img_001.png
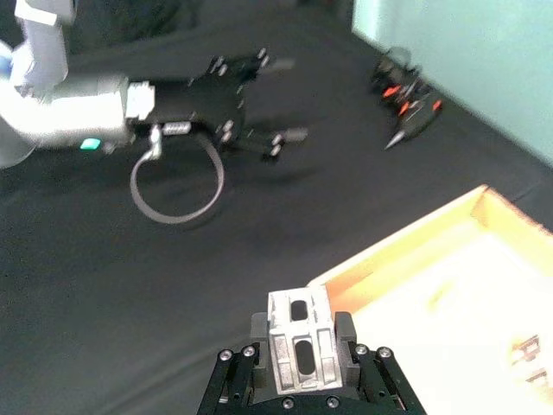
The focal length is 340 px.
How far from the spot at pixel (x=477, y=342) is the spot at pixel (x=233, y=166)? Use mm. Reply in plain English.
The spot at pixel (x=477, y=342) lies at a distance from the spot at pixel (x=233, y=166) of about 297 mm.
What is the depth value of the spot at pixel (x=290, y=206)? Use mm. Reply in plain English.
Along the camera's viewing axis, the spot at pixel (x=290, y=206) is 368 mm out.
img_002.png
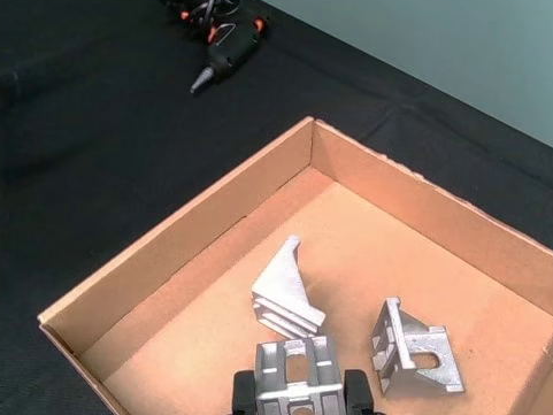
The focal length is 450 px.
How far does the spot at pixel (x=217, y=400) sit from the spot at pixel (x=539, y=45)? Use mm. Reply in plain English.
Straight-line distance, the spot at pixel (x=539, y=45) to the spot at pixel (x=217, y=400): 582 mm.
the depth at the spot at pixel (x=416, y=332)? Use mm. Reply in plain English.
From where the picture was taken, the spot at pixel (x=416, y=332) is about 233 mm away.
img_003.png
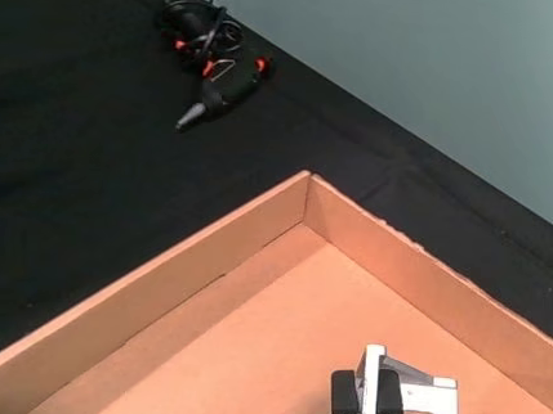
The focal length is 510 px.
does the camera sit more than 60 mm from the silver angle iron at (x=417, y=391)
yes
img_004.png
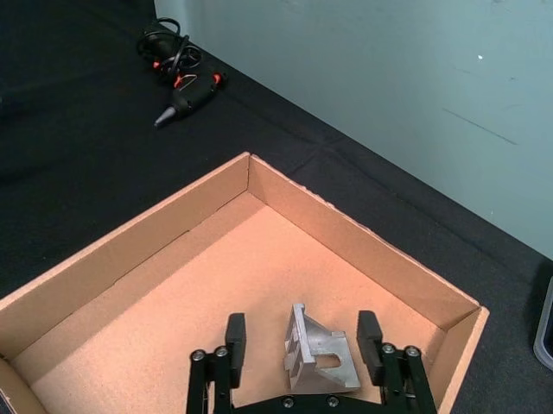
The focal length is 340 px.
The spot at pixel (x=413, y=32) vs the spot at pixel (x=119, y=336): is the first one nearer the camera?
no
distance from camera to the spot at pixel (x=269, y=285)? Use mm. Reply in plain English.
Relative to the camera, the spot at pixel (x=269, y=285) sits at a depth of 241 mm.
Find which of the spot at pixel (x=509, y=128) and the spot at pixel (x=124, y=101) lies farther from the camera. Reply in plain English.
Of the two, the spot at pixel (x=509, y=128) and the spot at pixel (x=124, y=101), the farther is the spot at pixel (x=509, y=128).
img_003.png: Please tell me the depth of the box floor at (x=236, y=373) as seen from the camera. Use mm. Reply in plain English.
The box floor at (x=236, y=373) has a depth from the camera of 250 mm.
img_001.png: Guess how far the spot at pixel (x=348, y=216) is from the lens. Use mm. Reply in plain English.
As far as I can tell, the spot at pixel (x=348, y=216) is 359 mm from the camera.
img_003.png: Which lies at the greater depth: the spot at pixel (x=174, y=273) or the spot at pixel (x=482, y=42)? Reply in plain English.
Looking at the spot at pixel (x=174, y=273) and the spot at pixel (x=482, y=42), the one further back is the spot at pixel (x=482, y=42).
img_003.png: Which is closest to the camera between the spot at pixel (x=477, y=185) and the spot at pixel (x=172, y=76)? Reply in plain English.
Depth-wise, of the spot at pixel (x=477, y=185) and the spot at pixel (x=172, y=76), the nearer is the spot at pixel (x=477, y=185).
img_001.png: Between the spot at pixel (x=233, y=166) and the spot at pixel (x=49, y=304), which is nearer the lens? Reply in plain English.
Between the spot at pixel (x=49, y=304) and the spot at pixel (x=233, y=166), the lens is nearest to the spot at pixel (x=49, y=304).
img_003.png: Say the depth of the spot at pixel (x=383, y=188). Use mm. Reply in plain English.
As far as I can tell, the spot at pixel (x=383, y=188) is 362 mm from the camera.
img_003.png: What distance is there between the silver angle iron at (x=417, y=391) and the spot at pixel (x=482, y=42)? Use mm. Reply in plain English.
The 3D distance between the silver angle iron at (x=417, y=391) and the spot at pixel (x=482, y=42) comes to 573 mm.
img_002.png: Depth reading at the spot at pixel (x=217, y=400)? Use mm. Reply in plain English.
As far as I can tell, the spot at pixel (x=217, y=400) is 219 mm from the camera.
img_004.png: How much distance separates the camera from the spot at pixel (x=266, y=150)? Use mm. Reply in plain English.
The spot at pixel (x=266, y=150) appears at a camera distance of 346 mm.
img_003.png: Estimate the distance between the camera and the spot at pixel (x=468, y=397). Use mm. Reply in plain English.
Seen from the camera, the spot at pixel (x=468, y=397) lies at a depth of 250 mm.
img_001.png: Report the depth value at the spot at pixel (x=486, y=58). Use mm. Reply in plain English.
In camera coordinates, the spot at pixel (x=486, y=58) has a depth of 705 mm.
